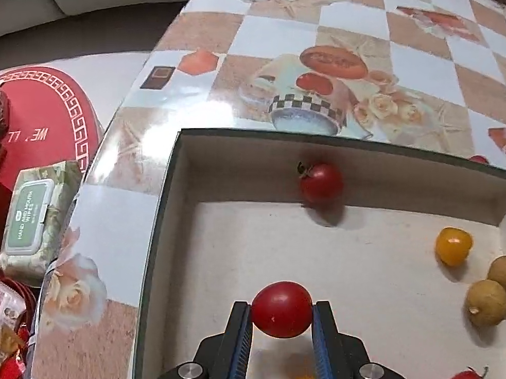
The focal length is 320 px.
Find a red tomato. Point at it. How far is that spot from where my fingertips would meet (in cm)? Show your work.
Where the fingertips would meet: at (281, 312), depth ≈ 13.1 cm
Red tomato: at (281, 309), depth ≈ 11.3 cm
Ahead = object depth - fingertip depth = 11.3 - 13.1 = -1.8 cm
Right of the fingertips ≈ 0.0 cm
Down from the fingertips ≈ -0.6 cm
Total distance = sqrt(ahead^2 + right^2 + down^2) = sqrt((-1.8)^2 + 0.0^2 + (-0.6)^2) = 1.9 cm
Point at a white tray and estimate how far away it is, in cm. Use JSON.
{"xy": [171, 207], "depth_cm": 14.6}
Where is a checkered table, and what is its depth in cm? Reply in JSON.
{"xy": [433, 48], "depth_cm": 24.3}
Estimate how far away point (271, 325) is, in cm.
11.4
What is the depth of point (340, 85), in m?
0.21
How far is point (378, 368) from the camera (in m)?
0.08
